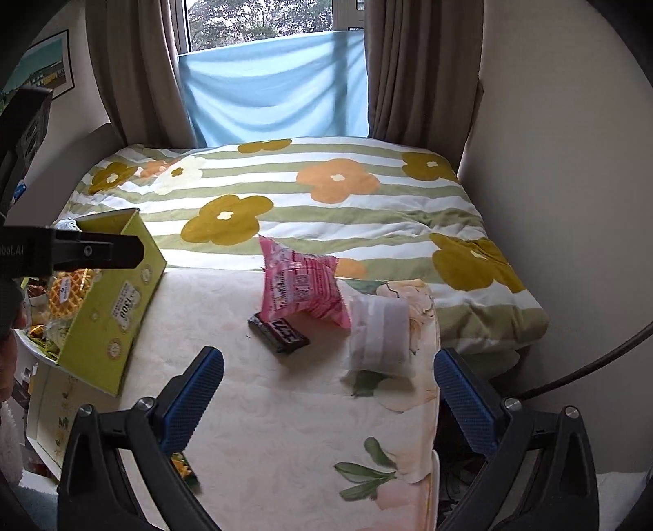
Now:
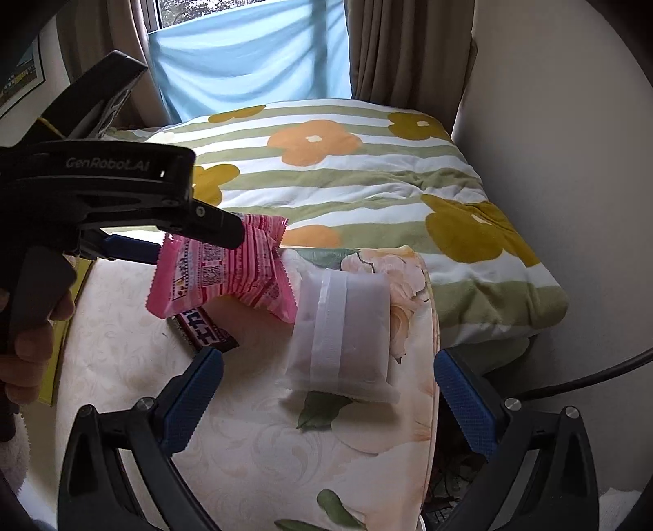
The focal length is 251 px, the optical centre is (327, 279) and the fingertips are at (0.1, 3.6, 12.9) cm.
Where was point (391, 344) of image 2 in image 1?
[410, 342]
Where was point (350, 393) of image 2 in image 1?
[386, 370]
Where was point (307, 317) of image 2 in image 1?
[361, 323]
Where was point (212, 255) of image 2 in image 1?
[303, 283]
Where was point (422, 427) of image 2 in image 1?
[430, 392]
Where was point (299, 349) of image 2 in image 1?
[356, 343]
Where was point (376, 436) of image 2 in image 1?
[402, 400]
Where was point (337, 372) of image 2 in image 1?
[380, 356]
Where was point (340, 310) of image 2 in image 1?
[381, 319]
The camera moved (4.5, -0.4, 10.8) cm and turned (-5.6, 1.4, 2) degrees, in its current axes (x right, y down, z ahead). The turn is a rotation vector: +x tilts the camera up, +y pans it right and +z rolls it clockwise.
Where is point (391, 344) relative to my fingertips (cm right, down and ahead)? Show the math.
In image 1: (410, 342)
Lens distortion: too large to triangulate
Depth ≈ 17.6 cm
Right of the camera ≈ 4.7 cm
Down from the camera ≈ 4.8 cm
From the fingertips = (right, down, depth) − fingertips = (4.7, 4.8, 17.6) − (0.1, 3.6, 12.9) = (4.6, 1.2, 4.7) cm
Would the fingertips close on that exact spot? no
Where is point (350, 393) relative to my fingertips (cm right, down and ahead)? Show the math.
In image 1: (386, 370)
Lens distortion: small
Without the rotation = (386, 370) rotated by (5.6, -1.4, -2) degrees = (381, 341)
Disparity in y = 341 − 393 = -52 px
Pixels from centre = 341 − 279 = 62 px
Depth = (focal length × move down − pixels from centre × move ahead) ÷ disparity = (251 × (-0.4) − 62 × 10.8) ÷ (-52) = (-100.4 − 669.6) ÷ (-52) = -770 ÷ (-52) = 14.8 cm
Right of the camera ≈ 1.5 cm
Down from the camera ≈ 7.3 cm
From the fingertips = (right, down, depth) − fingertips = (1.5, 7.3, 14.8) − (0.1, 3.6, 12.9) = (1.4, 3.7, 1.9) cm
Would the fingertips close on that exact spot? no
